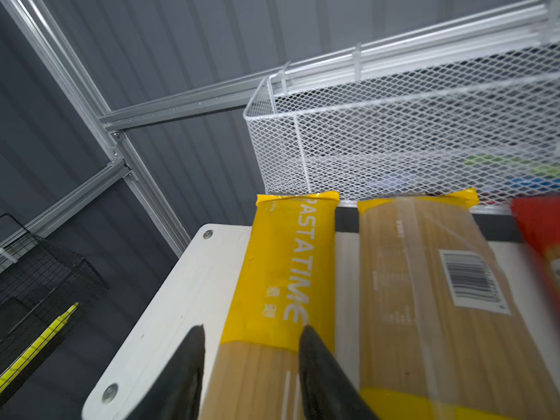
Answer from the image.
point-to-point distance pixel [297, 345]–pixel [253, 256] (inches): 3
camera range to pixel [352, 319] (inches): 7
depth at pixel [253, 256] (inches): 8
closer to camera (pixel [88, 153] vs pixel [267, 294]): pixel [267, 294]
